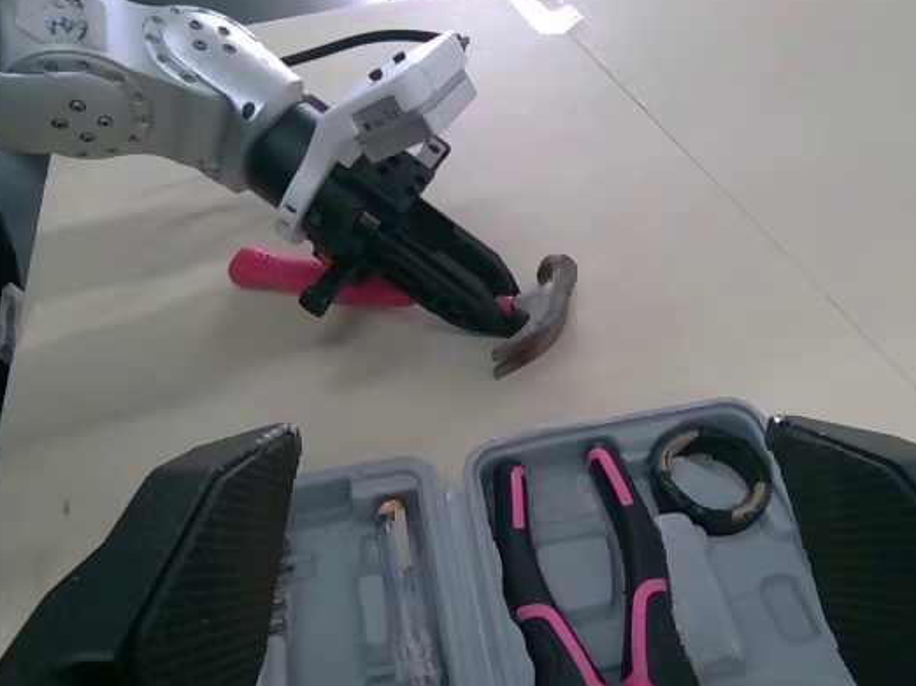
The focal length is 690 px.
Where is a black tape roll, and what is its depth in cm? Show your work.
Position in the image: (688, 441)
Opposite edges: (651, 453), (765, 504)
Size in pixels = sqrt((765 - 651)^2 + (504 - 453)^2) = 125 px
Physical size: about 4.5 cm
Distance = focal length * physical size / size in pixels = 690 * 4.5 / 125 = 24.8 cm
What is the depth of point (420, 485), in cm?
26.4
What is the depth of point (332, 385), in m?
0.32
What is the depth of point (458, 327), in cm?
33.3
